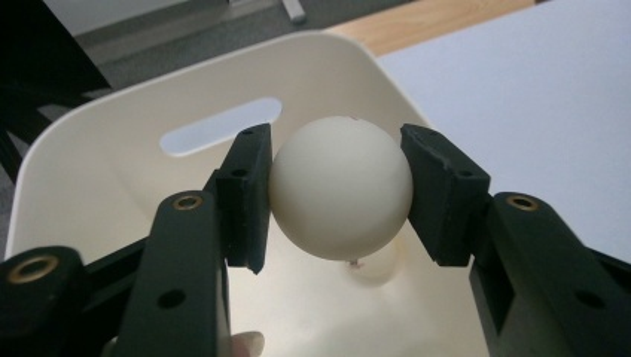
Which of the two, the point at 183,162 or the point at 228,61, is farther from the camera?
the point at 183,162

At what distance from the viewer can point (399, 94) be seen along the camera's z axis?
0.153m

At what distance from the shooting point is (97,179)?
0.202m

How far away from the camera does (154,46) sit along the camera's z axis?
1492 mm

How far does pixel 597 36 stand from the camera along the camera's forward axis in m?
0.364

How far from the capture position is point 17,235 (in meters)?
0.154

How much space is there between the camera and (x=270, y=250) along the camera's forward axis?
0.274 meters

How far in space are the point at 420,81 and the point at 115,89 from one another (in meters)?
1.440

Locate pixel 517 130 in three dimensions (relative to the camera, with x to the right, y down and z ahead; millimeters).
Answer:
(195, -47, 311)

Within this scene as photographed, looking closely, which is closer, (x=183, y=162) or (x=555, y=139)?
(x=183, y=162)

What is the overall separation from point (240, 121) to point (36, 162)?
0.189 meters

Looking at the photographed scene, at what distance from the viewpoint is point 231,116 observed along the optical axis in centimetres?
33.9

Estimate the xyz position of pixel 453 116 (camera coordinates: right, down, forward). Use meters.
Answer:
(0.139, -0.062, 0.324)

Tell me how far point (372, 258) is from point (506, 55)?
28.2 cm

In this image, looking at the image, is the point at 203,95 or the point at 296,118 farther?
the point at 296,118

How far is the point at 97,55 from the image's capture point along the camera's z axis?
149.0 cm

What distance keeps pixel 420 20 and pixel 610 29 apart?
0.693 ft
